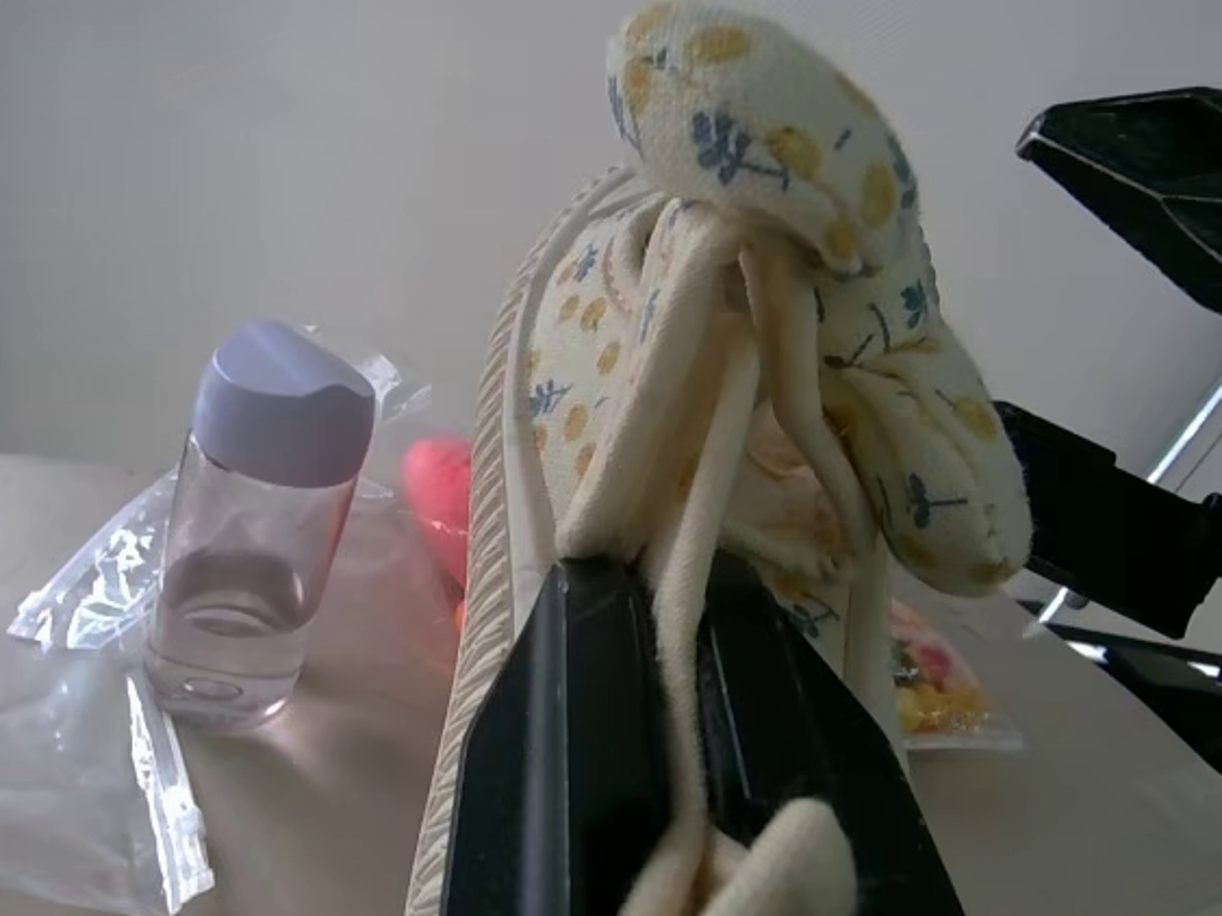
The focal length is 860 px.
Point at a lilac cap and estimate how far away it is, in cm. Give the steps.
Pixel: (283, 413)
Opposite edges: (207, 372), (366, 451)
Apparent size = sqrt((366 - 207)**2 + (451 - 372)**2) = 178 px
Real size ~ 5.1 cm
Depth = focal length * real size / apparent size = 860 * 5.1 / 178 = 24.6 cm
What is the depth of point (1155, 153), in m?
0.110
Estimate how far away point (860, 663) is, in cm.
9.7
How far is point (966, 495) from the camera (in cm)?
8.7
